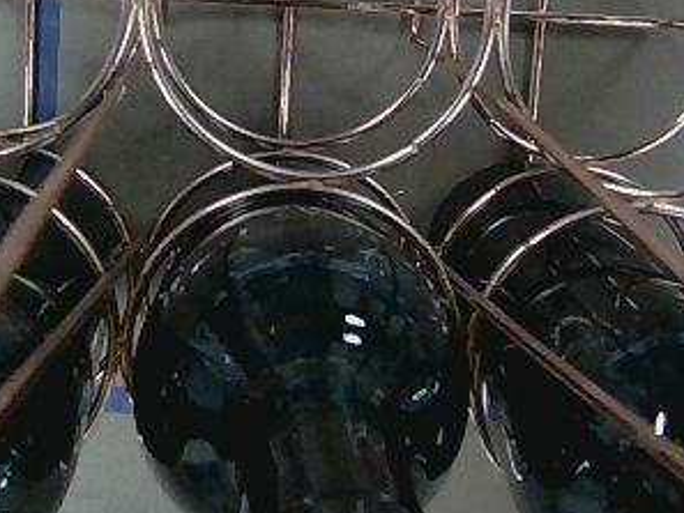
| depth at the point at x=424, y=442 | 8.0 in |
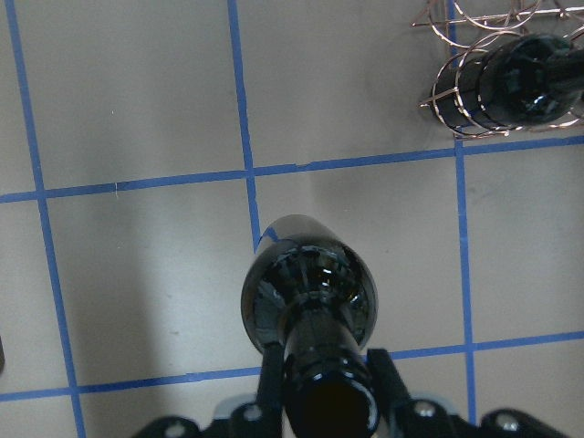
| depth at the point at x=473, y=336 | 20.4 in |
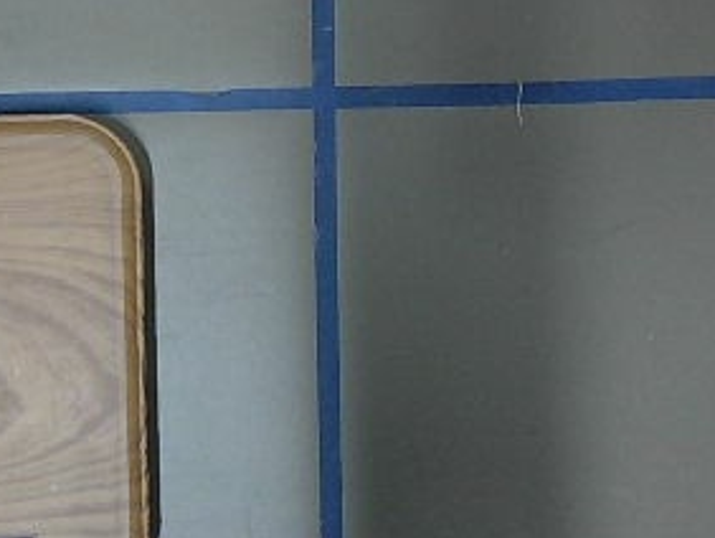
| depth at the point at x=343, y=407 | 21.4 in |
